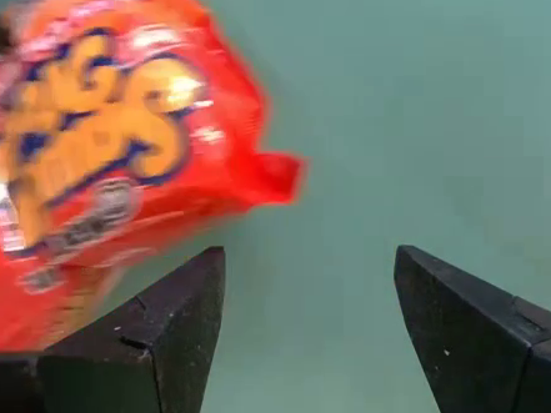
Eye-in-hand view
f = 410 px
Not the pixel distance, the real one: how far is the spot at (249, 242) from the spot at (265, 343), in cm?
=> 3.6 centimetres.
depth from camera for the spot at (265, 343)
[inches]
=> 5.6 inches.
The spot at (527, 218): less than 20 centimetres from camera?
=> Yes.
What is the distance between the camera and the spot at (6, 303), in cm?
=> 12.8 centimetres.
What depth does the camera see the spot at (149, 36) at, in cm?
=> 12.3 centimetres.
